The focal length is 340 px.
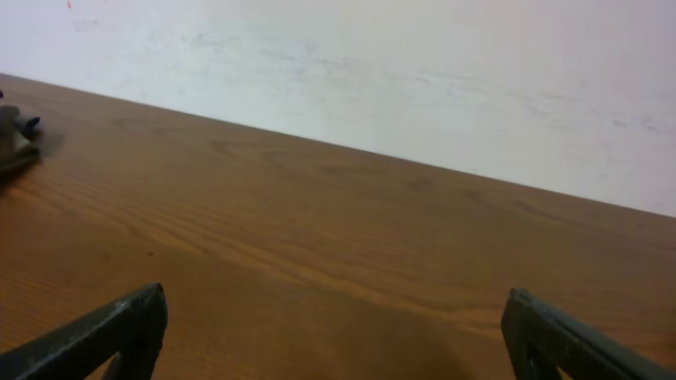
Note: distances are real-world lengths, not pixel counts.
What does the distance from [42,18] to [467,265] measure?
2.925ft

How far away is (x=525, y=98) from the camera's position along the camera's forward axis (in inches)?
20.58

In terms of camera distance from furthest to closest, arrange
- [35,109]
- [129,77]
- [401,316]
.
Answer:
[129,77] → [35,109] → [401,316]

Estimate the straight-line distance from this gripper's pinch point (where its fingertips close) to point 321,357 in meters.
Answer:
0.196

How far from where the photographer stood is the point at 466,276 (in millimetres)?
368

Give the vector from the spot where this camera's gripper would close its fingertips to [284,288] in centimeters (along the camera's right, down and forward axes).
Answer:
(-4.7, 5.9, 22.6)

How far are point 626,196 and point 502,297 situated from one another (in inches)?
14.98

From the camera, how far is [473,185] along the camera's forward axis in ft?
1.843

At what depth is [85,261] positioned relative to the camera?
319mm

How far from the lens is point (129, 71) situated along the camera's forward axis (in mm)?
679

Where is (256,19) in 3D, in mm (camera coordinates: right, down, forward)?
(-132, -283, 571)

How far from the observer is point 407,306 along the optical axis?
321mm

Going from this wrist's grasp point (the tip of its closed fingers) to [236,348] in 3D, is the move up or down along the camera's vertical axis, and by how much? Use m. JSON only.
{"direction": "down", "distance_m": 0.089}

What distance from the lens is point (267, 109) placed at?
0.640 metres

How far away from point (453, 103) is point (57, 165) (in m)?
0.583

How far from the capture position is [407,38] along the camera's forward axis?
52.6 centimetres

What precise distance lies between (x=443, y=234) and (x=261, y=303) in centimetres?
24.0

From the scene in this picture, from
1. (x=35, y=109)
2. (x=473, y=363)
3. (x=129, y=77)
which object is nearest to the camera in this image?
(x=473, y=363)

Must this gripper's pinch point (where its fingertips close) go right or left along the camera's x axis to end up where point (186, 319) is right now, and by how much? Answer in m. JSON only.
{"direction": "left", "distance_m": 0.122}

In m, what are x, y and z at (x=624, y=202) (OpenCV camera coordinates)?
(0.476, 0.023, 0.556)

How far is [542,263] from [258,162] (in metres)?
0.411

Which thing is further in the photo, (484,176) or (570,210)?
(484,176)

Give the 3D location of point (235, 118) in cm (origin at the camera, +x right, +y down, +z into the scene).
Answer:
(-19.5, -13.5, 66.7)

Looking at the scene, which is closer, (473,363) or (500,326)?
(473,363)

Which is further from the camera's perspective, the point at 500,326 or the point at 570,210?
the point at 570,210

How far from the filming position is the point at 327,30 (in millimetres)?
550

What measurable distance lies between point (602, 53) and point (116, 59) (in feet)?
2.737
